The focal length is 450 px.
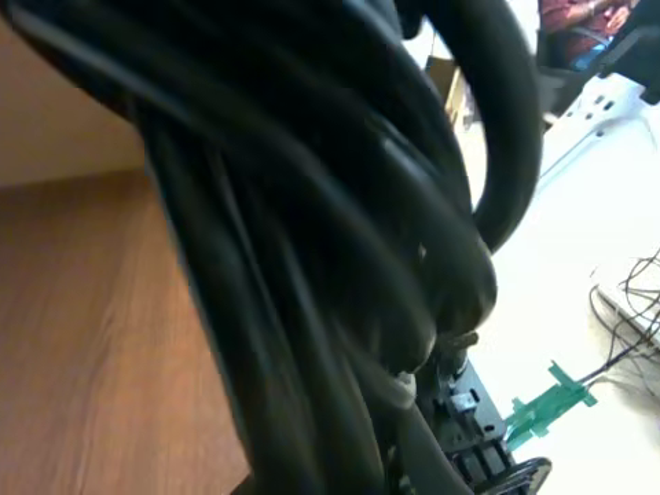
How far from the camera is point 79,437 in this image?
460 mm

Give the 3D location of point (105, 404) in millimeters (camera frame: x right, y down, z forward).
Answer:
(-235, 166, 485)

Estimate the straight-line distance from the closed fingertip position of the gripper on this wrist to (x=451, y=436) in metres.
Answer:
0.36

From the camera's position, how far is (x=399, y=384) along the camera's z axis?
82mm

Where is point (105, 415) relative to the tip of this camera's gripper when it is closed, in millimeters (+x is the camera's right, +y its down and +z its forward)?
(-237, 140, 381)

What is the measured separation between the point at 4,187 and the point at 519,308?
1472 millimetres

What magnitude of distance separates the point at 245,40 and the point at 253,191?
22mm

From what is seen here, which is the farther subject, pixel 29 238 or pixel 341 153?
pixel 29 238

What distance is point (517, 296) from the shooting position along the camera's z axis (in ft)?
5.18

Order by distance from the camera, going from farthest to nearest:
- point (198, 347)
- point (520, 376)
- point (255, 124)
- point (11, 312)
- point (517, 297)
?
point (517, 297), point (520, 376), point (11, 312), point (198, 347), point (255, 124)

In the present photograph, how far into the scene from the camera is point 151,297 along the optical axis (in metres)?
0.60

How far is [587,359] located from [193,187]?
1593 mm

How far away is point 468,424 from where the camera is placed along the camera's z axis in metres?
0.41

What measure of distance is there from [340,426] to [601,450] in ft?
4.70

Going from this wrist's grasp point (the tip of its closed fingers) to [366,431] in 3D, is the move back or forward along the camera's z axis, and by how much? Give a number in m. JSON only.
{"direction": "back", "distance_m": 0.023}

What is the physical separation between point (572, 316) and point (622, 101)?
139.9 cm

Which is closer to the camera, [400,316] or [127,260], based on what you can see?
[400,316]

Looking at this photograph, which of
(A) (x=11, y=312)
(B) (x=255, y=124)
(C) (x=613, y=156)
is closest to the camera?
(B) (x=255, y=124)

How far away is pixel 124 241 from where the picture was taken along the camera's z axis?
2.275ft

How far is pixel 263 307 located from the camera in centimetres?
6.9

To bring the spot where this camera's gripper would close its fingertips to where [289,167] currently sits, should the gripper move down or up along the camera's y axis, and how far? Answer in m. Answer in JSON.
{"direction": "up", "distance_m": 0.046}

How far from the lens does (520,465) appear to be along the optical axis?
37.5 centimetres

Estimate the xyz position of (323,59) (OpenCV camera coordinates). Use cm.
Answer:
(-0.1, -2.9, 6.9)

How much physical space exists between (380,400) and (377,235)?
29 mm

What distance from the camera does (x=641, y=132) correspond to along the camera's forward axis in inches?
12.27

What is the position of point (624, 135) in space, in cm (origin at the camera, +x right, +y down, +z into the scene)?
(21.8, -8.3, 31.2)

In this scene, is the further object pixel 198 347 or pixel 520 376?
pixel 520 376
